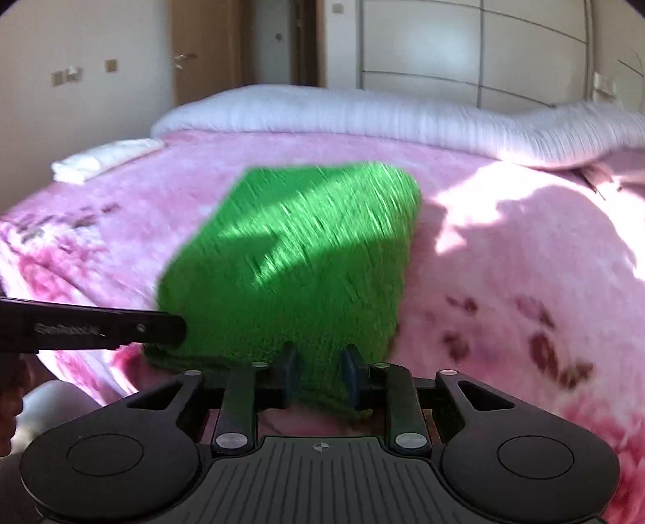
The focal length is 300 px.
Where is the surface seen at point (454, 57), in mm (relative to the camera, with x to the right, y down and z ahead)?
(821, -1298, 1451)

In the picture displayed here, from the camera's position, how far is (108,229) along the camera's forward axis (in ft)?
1.135

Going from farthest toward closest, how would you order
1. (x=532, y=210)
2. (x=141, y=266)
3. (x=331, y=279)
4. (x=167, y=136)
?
(x=167, y=136) > (x=532, y=210) > (x=141, y=266) > (x=331, y=279)

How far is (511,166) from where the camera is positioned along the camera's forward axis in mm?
639

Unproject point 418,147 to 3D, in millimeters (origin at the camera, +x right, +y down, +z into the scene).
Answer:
(246, -299, 717)

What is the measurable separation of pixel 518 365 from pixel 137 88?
7.071 feet

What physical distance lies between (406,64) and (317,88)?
100.9cm

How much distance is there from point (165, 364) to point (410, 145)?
75.0 cm

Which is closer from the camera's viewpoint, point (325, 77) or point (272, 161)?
point (272, 161)

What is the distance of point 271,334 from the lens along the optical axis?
14.8 centimetres

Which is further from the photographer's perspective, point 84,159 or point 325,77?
point 325,77

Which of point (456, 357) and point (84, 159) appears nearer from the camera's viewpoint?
point (456, 357)

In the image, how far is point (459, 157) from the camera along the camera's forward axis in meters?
0.661

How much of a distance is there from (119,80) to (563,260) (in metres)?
2.129

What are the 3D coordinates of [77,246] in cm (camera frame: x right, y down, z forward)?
(-32.4, -2.7, 30.5)

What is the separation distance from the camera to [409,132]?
0.731m

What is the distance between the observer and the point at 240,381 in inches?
3.23

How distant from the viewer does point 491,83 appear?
144.4cm

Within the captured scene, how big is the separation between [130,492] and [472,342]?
0.702ft

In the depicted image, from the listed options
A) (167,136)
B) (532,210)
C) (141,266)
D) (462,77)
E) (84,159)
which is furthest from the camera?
(462,77)

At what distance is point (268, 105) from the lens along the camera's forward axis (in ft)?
2.788

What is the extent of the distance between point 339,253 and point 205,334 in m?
0.093

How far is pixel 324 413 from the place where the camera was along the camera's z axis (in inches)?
5.29
